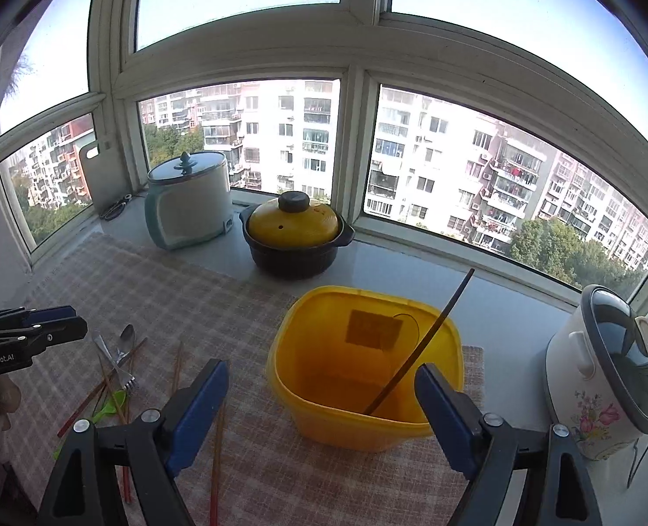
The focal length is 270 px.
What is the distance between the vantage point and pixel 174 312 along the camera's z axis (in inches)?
14.41

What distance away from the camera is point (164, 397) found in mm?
260

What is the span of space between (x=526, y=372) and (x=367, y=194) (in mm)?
457

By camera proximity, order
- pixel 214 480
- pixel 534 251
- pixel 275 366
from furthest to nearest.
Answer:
pixel 534 251
pixel 214 480
pixel 275 366

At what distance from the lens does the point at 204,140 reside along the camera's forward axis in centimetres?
59.6

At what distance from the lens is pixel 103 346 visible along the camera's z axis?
0.971ft

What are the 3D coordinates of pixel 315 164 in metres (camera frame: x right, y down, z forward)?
(-0.018, -0.213, 0.551)

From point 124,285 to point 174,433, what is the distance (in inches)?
18.71

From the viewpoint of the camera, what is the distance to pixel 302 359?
24.9 centimetres

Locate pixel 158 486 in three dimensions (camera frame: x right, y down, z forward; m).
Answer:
(-0.040, 0.052, 0.037)

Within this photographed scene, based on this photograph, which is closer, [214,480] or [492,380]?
[214,480]

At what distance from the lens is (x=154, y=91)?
1.652 feet

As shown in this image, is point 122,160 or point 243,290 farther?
point 122,160

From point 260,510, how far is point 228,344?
0.217 meters

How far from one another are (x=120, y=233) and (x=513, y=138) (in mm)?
890

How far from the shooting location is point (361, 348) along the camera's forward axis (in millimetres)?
268

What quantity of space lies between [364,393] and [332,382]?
41 millimetres

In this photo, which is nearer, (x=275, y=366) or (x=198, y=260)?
(x=275, y=366)

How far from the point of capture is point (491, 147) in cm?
39.2

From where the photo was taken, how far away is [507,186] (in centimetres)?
42.1

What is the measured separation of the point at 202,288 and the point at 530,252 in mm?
670

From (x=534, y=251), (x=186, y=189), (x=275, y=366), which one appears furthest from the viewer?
(x=534, y=251)

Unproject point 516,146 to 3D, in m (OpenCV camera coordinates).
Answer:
(0.353, -0.226, 0.369)
